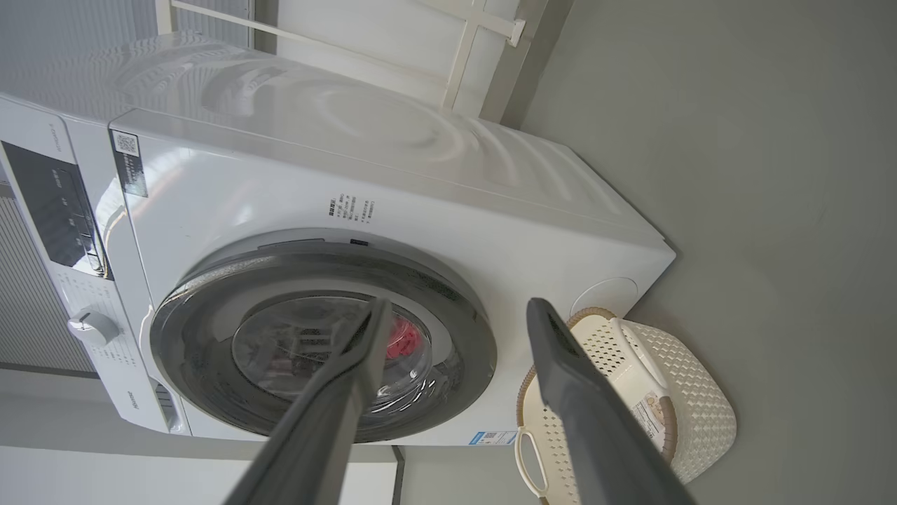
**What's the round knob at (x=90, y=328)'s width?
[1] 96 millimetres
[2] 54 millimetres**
2

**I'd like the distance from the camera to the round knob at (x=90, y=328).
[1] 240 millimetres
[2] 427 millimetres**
2

